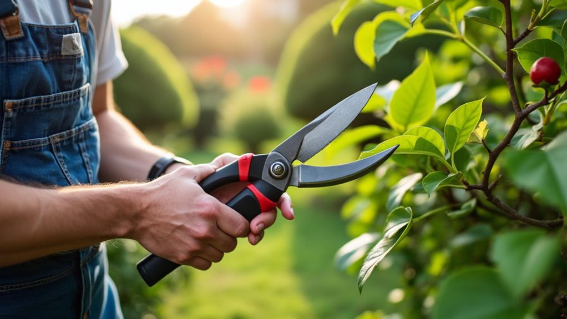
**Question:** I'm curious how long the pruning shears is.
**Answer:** ~22.9 centimetres

